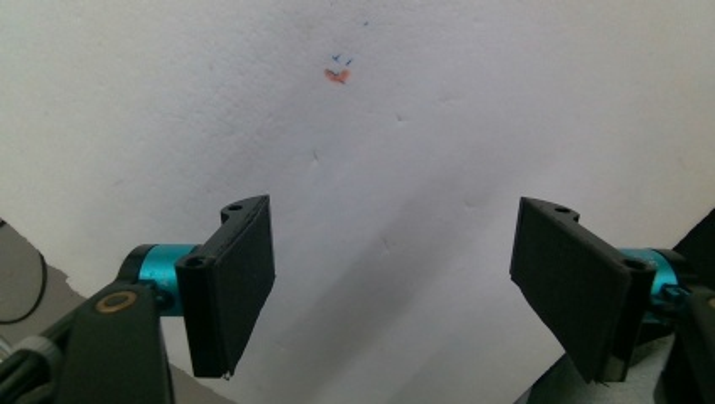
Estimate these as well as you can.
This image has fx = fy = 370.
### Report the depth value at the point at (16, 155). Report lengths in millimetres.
about 142 mm

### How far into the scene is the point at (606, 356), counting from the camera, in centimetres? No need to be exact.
about 7 cm

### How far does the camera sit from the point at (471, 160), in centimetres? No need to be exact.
about 14 cm

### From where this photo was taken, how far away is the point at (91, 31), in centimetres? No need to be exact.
about 14 cm

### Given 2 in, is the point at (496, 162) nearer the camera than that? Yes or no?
no

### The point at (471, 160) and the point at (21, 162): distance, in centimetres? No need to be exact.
about 18 cm

